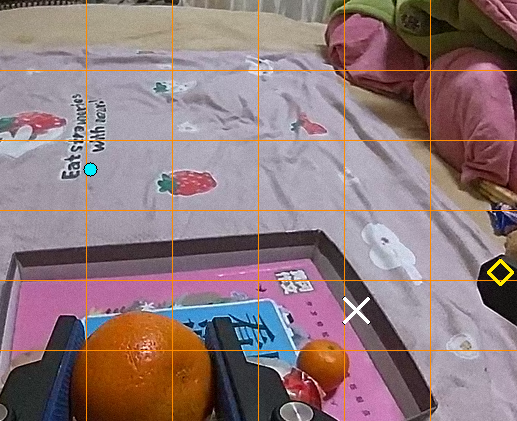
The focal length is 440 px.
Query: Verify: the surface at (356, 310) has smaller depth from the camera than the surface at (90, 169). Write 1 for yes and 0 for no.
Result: 1
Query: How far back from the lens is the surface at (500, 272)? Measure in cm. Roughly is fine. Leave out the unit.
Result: 14
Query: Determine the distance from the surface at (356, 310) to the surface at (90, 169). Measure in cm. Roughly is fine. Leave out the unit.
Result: 36
